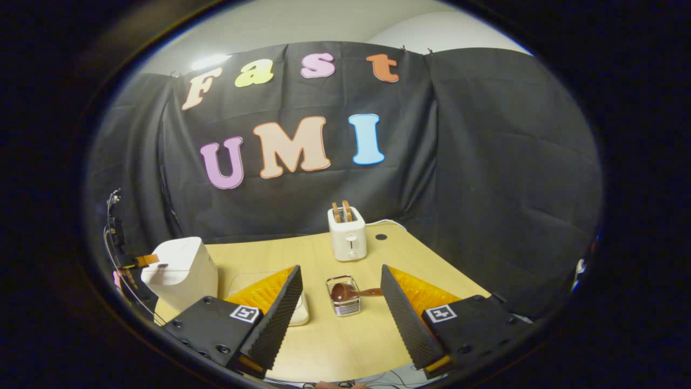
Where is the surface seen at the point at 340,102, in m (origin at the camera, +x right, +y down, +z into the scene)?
(-0.025, -0.598, 0.817)

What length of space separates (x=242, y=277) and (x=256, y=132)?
0.77 meters

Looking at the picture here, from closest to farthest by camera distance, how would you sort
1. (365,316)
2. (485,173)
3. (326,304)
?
(365,316)
(326,304)
(485,173)

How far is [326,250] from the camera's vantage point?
719mm

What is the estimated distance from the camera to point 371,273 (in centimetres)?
55.6

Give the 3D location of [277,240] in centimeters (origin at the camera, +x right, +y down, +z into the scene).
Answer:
(-34.1, 23.5, 81.1)

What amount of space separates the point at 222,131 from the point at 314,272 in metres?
0.91

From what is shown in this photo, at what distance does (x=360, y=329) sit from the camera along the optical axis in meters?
0.32

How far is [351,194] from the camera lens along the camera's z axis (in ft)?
3.02

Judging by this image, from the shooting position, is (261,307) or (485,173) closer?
(261,307)

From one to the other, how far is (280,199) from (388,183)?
585mm

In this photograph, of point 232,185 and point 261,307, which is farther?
point 232,185

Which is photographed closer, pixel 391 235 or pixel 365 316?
pixel 365 316

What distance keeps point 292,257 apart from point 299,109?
814 mm

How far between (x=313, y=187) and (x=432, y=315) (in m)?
0.87

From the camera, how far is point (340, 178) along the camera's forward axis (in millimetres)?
905

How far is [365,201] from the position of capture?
36.30 inches

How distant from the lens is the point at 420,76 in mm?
813

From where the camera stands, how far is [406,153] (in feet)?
2.93

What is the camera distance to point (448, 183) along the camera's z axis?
2.948 ft

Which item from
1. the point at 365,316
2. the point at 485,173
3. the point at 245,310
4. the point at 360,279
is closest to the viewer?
the point at 245,310

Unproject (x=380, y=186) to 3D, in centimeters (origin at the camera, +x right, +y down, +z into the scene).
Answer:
(18.9, -7.5, 91.4)

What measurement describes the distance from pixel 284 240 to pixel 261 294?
78.2 centimetres
